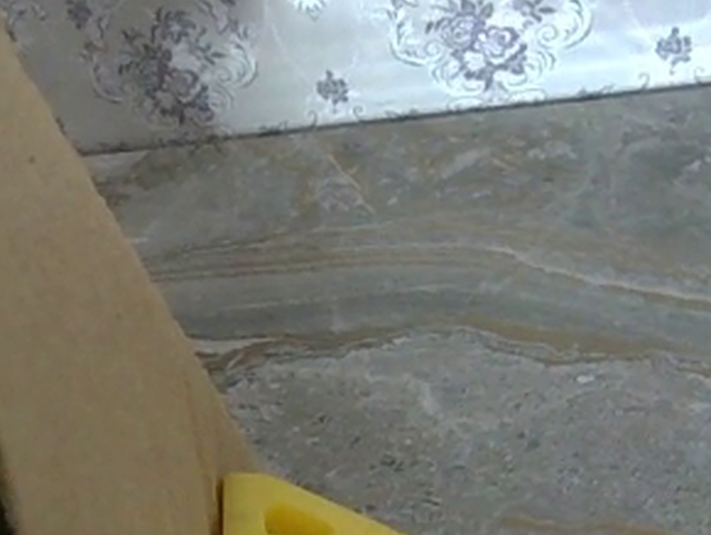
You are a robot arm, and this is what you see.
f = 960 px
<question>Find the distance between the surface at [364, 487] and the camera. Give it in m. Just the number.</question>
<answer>0.242</answer>
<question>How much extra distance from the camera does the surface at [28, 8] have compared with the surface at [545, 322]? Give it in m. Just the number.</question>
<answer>0.064</answer>
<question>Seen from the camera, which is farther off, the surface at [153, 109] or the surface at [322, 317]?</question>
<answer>surface at [153, 109]</answer>
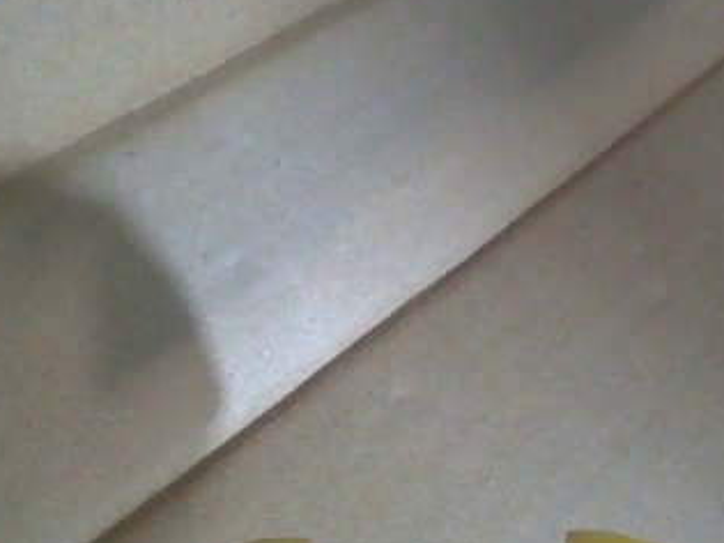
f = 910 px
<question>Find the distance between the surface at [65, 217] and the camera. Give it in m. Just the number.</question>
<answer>0.123</answer>
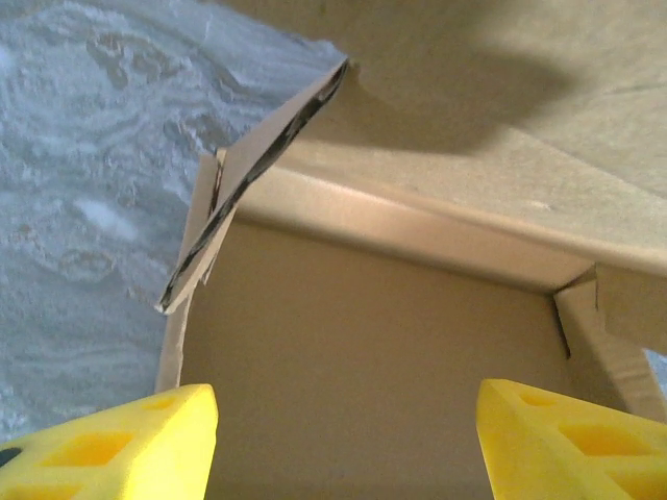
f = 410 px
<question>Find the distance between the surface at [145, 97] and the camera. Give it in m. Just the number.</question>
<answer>0.246</answer>
